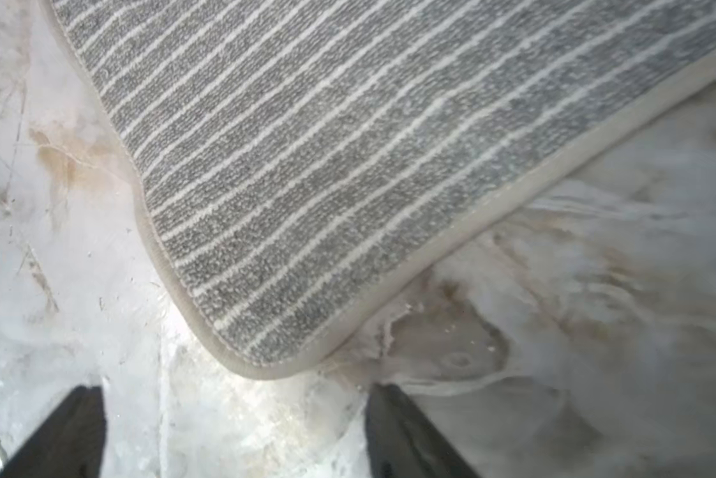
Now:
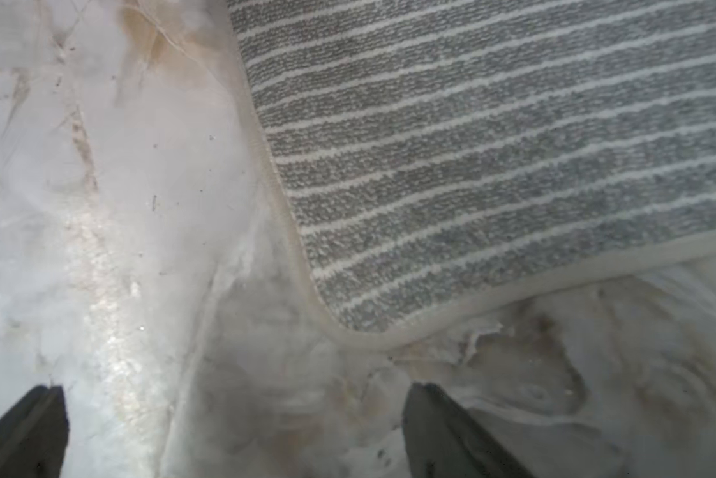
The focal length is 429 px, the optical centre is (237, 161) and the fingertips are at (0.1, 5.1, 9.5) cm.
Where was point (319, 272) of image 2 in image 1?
[219, 324]
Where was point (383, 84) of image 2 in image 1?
[240, 126]
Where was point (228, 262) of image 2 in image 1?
[167, 334]
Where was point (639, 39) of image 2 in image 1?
out of view
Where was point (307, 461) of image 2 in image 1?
out of view
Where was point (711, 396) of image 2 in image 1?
[639, 302]
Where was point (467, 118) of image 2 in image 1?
[321, 123]
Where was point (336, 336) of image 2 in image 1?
[257, 373]
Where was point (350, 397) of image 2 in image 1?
[295, 420]
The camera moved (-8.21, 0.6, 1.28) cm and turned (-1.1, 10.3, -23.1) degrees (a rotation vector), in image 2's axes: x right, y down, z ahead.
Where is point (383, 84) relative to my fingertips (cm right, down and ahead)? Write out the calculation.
Same point in image 1: (240, 126)
Lens distortion: small
Corrected for the turn = (240, 126) rotated by (1.1, -10.3, 23.1) degrees = (180, 106)
Parallax in x = 180 - 383 = -203 px
Pixels from centre = 180 - 237 = -57 px
Depth = (focal length · move right - pixels from centre · move ahead) / parallax = (429 · (-8.21) - (-57) · 1.28) / (-203) = (-3522.09 - (-72.96)) / (-203) = -3449.13 / (-203) = 17.0 cm
Right of the camera ≈ 5.8 cm
Down from the camera ≈ -2.8 cm
From the fingertips = (right, down, depth) - fingertips = (5.8, -2.8, 17.0) - (0.1, 5.1, 9.5) = (5.7, -7.9, 7.5) cm
Would the fingertips close on that exact spot? no
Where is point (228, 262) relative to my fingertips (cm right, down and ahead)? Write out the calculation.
Same point in image 1: (167, 334)
Lens distortion: small
Corrected for the turn = (167, 334) rotated by (1.1, -10.3, 23.1) degrees = (22, 276)
Parallax in x = 22 - 228 = -206 px
Pixels from centre = 22 - 237 = -215 px
Depth = (focal length · move right - pixels from centre · move ahead) / parallax = (429 · (-8.21) - (-215) · 1.28) / (-206) = (-3522.09 - (-275.2)) / (-206) = -3246.89 / (-206) = 15.8 cm
Right of the camera ≈ -0.3 cm
Down from the camera ≈ 3.5 cm
From the fingertips = (right, down, depth) - fingertips = (-0.3, 3.5, 15.8) - (0.1, 5.1, 9.5) = (-0.4, -1.6, 6.3) cm
Would the fingertips close on that exact spot? no
